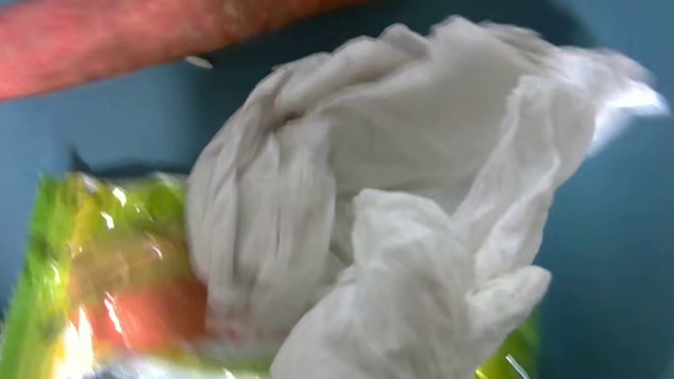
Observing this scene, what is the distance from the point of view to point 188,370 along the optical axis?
86 mm

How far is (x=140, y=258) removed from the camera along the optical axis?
0.086 metres

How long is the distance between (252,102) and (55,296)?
0.059 meters

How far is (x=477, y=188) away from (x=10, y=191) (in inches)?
4.50

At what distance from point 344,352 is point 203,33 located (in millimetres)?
79

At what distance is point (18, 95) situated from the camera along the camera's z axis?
95mm

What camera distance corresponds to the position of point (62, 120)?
9.9cm

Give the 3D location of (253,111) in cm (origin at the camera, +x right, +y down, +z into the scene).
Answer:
(-1.9, -1.8, 8.9)

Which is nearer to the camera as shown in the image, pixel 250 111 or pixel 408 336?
pixel 408 336

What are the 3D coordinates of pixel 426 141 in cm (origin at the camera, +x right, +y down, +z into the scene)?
(2.1, -1.1, 8.9)

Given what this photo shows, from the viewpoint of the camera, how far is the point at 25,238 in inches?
4.02

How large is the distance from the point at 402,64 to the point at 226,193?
5.0cm

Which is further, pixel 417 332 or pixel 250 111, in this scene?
pixel 250 111

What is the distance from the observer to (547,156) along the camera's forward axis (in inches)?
3.12

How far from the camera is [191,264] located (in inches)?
3.41

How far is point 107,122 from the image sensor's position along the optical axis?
0.329 ft

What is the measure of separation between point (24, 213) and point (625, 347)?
0.499ft

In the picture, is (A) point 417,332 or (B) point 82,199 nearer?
(A) point 417,332

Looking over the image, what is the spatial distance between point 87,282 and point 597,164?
121 mm

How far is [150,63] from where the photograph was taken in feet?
0.320

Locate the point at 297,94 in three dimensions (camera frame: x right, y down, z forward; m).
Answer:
(-0.009, -0.022, 0.090)
